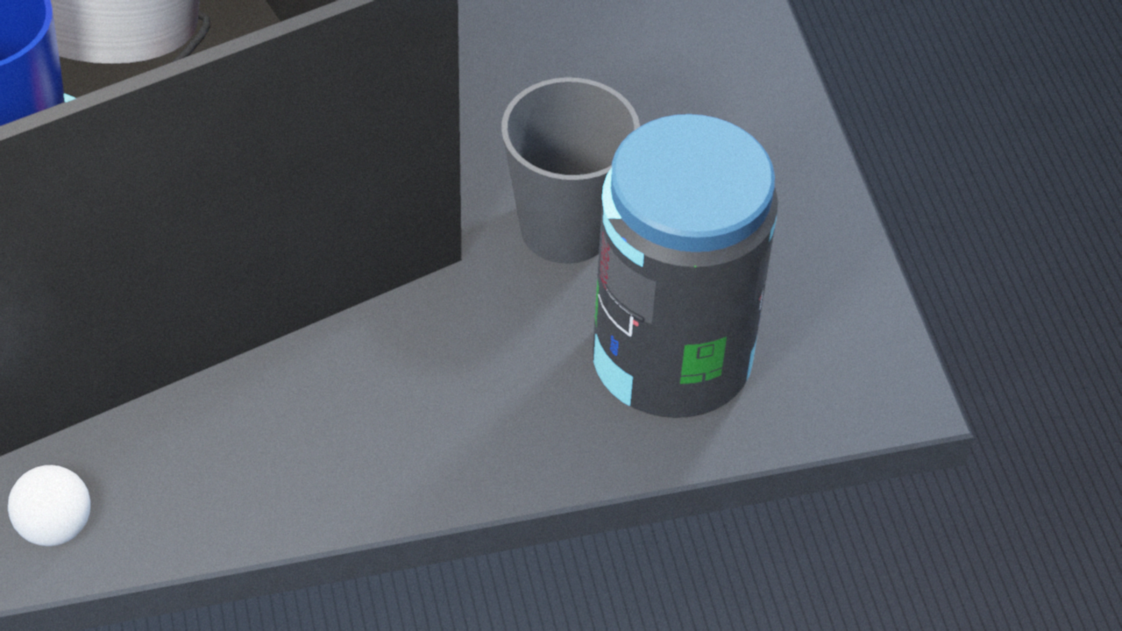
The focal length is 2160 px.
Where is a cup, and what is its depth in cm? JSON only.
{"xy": [564, 145], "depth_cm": 120.8}
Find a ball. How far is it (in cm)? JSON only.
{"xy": [49, 506], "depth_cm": 105.6}
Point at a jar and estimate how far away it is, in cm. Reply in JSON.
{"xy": [683, 265], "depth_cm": 103.6}
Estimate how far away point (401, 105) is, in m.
1.082
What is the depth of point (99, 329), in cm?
108.4
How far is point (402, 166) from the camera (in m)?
1.117
